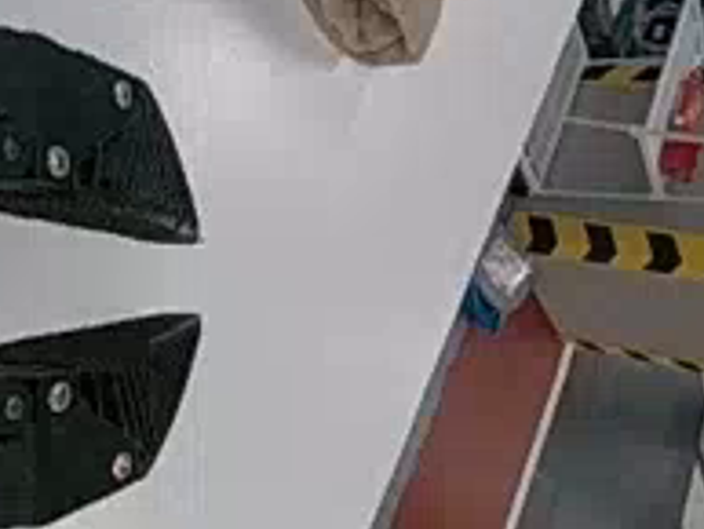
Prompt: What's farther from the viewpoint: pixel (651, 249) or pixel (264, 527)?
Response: Pixel (651, 249)

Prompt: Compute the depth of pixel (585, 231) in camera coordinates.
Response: 2.294 metres

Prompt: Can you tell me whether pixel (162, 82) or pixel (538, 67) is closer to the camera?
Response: Pixel (162, 82)

